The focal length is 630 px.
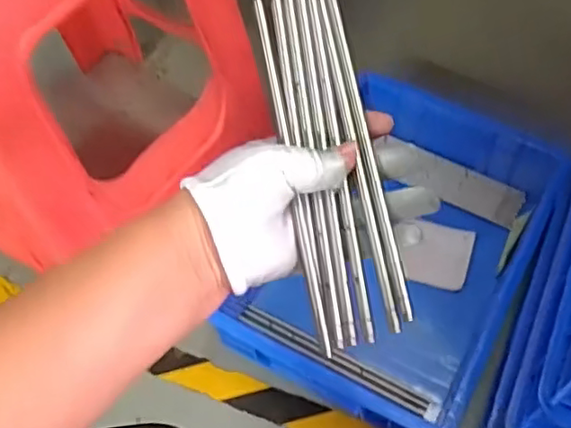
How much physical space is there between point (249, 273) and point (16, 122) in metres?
0.297

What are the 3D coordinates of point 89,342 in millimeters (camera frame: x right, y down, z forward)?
(-93, 62, 314)

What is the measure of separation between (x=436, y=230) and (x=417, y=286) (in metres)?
0.083

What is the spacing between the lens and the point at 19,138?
1.830 ft

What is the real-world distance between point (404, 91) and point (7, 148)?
47.7cm

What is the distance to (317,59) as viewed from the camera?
0.404 metres

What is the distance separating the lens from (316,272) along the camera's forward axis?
0.382 m

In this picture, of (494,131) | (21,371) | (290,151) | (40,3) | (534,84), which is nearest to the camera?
(21,371)

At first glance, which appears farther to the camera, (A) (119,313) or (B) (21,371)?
(A) (119,313)

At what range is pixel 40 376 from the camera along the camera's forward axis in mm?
298

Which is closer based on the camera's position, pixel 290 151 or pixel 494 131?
pixel 290 151

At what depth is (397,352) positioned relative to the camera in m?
0.765

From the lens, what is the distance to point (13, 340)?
298 mm

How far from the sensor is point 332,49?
0.408 m

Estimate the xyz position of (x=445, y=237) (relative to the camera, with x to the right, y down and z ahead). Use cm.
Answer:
(21.5, 3.2, 82.2)

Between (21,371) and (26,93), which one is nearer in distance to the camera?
(21,371)

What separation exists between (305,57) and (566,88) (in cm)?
93.6

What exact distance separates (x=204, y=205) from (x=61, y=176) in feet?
1.034

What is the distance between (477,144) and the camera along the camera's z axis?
816 mm

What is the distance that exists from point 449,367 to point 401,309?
1.426 ft

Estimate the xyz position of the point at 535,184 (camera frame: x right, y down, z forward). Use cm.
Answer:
(33.7, -4.0, 81.6)

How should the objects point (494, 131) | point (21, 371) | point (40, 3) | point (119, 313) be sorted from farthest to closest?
point (494, 131) → point (40, 3) → point (119, 313) → point (21, 371)

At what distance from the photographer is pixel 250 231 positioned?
0.355 meters
